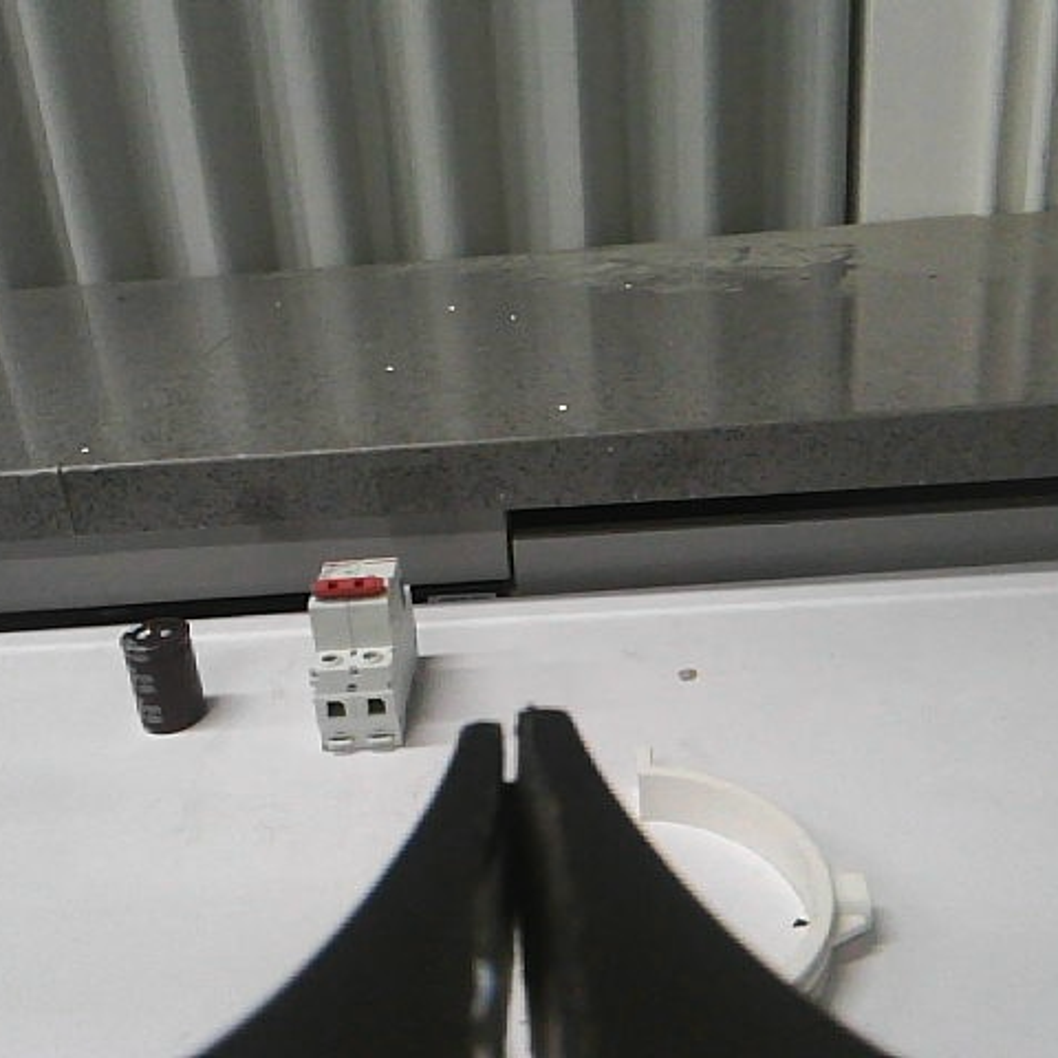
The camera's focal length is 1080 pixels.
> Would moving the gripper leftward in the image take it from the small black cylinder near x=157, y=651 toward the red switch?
No.
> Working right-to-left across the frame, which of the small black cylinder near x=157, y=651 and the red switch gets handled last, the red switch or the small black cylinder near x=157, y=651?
The small black cylinder.
